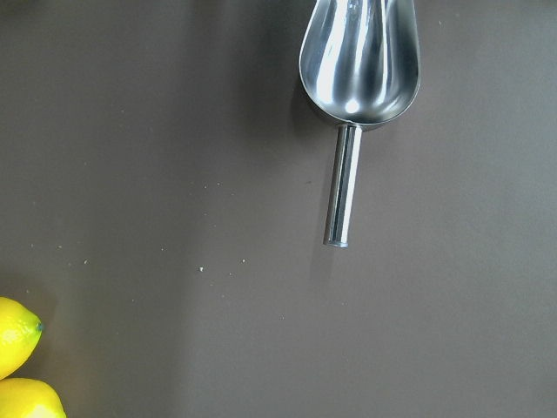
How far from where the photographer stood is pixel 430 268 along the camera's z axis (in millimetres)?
361

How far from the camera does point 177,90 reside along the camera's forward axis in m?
0.343

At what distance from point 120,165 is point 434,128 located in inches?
10.86

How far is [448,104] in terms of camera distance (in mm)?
359

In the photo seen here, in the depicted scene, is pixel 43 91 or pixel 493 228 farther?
pixel 493 228

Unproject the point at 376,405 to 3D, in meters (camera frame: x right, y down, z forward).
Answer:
(0.087, 0.177, 0.360)

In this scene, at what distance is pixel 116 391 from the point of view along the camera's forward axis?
34.5 centimetres

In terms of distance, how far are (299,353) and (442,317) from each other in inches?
5.23

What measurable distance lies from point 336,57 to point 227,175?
5.24 inches

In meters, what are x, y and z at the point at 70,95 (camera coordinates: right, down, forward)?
(-0.176, -0.094, 0.337)

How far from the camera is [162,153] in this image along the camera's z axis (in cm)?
34.3

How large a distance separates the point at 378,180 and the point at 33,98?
0.988ft

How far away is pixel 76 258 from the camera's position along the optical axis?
34.1 centimetres

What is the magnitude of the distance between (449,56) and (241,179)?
21.5 cm

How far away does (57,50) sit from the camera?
1.102 ft

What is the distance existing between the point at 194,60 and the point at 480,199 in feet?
0.922

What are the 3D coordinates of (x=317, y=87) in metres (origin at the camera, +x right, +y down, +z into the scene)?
(0.030, -0.096, 0.322)

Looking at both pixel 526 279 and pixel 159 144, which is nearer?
pixel 159 144

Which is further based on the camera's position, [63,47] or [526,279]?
[526,279]

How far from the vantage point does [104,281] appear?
1.124 feet

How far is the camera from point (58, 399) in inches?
12.64
